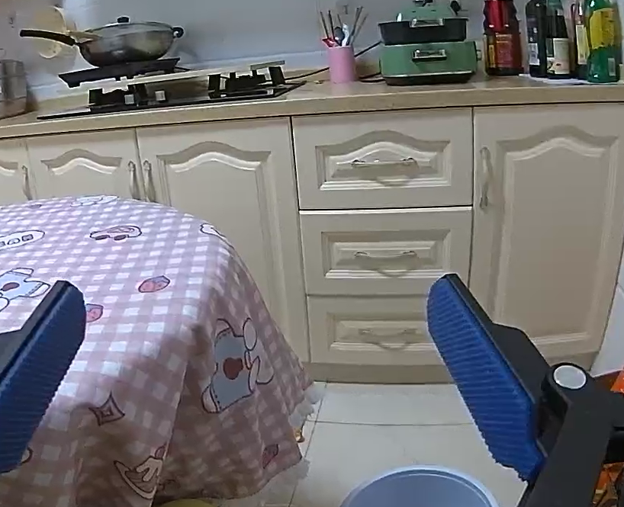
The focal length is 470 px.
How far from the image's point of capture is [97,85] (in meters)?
1.311

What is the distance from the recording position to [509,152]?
3.130 feet

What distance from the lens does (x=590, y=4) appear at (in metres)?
0.839

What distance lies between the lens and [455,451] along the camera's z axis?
3.377 feet

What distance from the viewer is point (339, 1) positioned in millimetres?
1366

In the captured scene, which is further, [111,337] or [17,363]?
[111,337]

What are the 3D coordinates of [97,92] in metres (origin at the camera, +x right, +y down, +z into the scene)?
(-0.678, -0.492, 1.317)

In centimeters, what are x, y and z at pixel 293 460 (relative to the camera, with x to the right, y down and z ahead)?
(-1.5, 24.0, 50.8)

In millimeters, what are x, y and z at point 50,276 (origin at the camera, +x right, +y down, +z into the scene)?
(-254, 33, 417)

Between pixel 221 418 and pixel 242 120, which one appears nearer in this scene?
pixel 221 418

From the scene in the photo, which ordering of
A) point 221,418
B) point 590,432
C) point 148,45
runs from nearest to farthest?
point 590,432 < point 221,418 < point 148,45

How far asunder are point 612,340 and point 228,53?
4.917 ft

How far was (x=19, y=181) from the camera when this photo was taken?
1.229 m

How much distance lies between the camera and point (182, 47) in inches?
59.61

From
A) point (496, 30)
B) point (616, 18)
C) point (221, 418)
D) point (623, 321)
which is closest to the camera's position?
point (221, 418)

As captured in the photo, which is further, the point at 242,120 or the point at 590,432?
the point at 242,120

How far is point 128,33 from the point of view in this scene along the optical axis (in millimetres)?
1234

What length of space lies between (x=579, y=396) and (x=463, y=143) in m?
0.966

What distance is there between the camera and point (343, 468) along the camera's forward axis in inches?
40.34

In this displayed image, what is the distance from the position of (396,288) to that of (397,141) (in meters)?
0.358

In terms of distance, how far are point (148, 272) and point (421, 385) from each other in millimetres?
1022

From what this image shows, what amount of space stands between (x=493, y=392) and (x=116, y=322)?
31.5 centimetres

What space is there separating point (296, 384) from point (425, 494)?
1.145 ft
